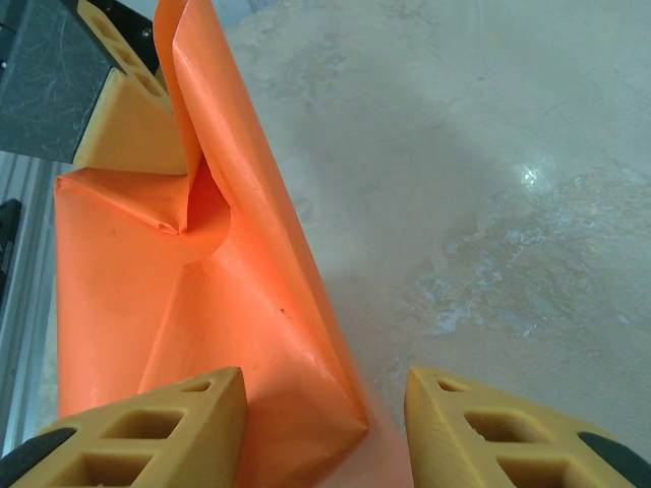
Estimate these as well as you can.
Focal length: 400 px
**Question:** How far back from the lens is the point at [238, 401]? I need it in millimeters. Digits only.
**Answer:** 90

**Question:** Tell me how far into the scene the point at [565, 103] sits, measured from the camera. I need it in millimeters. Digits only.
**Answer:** 305

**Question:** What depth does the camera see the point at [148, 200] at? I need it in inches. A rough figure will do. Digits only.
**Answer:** 6

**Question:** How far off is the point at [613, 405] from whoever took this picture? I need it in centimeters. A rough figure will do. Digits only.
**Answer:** 19

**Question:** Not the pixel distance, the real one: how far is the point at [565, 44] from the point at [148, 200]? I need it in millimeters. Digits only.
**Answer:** 366

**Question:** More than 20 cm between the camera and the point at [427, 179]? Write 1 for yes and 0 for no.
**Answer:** 1

